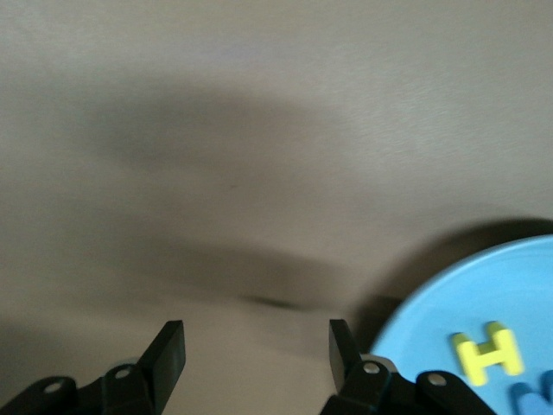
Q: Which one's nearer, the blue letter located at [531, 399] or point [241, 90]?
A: Should be point [241, 90].
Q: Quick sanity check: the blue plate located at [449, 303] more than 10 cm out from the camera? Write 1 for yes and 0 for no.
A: 1
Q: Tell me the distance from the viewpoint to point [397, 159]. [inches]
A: Depth: 6.8 in.
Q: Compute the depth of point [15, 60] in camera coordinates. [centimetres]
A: Close to 16.7 cm.
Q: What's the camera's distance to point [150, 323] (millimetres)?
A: The depth is 201 mm.
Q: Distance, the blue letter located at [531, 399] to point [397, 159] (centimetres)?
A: About 16.2 cm apart.
